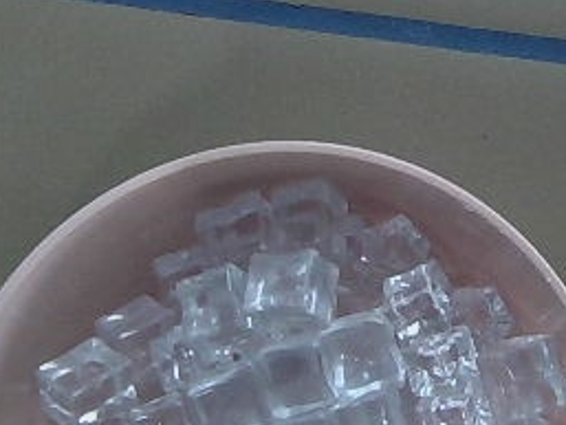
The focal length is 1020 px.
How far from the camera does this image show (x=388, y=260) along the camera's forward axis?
0.35 meters

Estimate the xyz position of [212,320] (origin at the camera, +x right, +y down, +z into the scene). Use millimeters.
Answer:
(-23, 36, 346)

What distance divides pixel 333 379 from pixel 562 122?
0.14 meters

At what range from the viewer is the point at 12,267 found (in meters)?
0.42

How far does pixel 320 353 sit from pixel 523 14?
16.2 centimetres

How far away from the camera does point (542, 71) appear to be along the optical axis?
396 mm

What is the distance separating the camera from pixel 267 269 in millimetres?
342

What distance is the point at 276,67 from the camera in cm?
40.9

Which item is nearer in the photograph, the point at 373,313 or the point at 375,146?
the point at 373,313

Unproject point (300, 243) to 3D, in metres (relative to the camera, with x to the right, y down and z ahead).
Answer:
(0.006, 0.010, 0.345)

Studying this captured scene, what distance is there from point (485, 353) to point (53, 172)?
0.19 m

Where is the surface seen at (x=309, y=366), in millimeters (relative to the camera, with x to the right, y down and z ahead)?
(9, 51, 340)

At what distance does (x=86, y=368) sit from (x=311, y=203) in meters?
0.10

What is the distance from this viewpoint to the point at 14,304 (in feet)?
1.05

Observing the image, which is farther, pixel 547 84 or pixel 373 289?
pixel 547 84

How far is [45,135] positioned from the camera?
41.9cm

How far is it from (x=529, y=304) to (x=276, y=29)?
15.7 centimetres

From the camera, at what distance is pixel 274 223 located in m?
0.35

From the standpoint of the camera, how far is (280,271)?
34.0 centimetres
